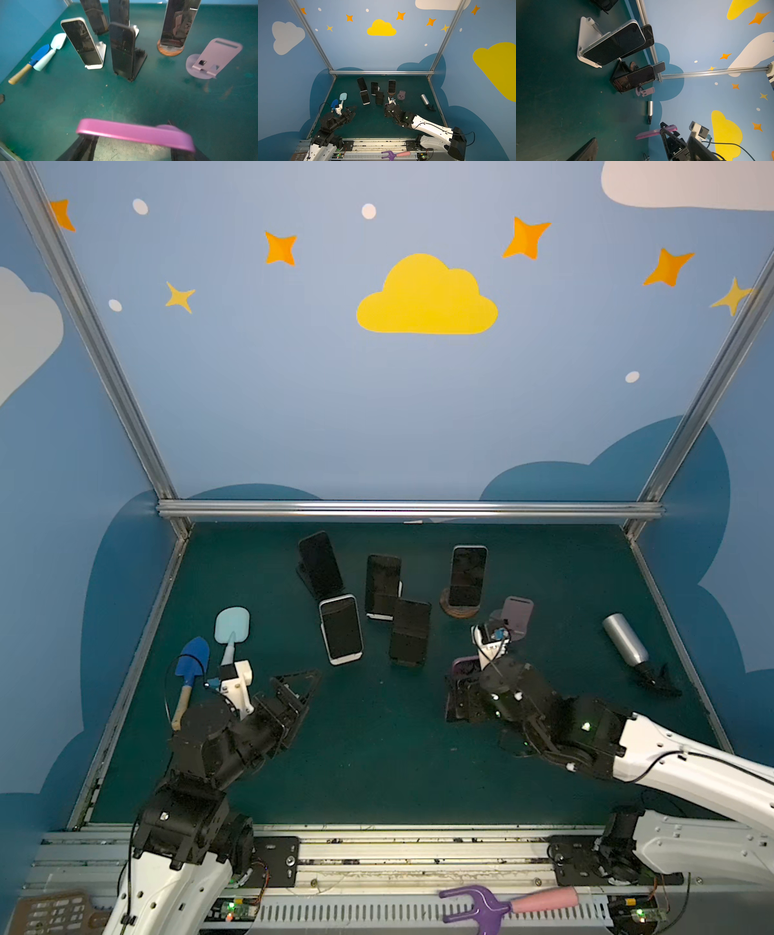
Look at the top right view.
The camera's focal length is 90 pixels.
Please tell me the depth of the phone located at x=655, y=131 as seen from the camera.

324 millimetres

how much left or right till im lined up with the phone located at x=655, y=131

49 millimetres to the right

